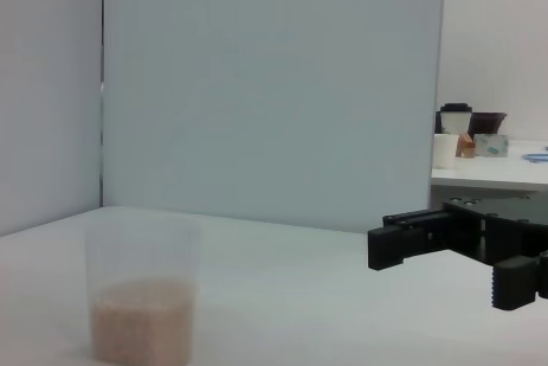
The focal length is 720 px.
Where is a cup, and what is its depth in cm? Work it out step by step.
Location: (143, 252)
Edge pixels: (87, 286), (196, 294)
Size in the image = sqrt((196 - 87)^2 + (294 - 286)^2) = 109 px
Physical size: about 6.4 cm
Distance from the camera = focal length * physical size / size in the image = 720 * 6.4 / 109 = 42.3 cm
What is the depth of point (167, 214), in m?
0.863
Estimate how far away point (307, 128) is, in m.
0.798
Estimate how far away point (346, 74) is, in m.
0.776
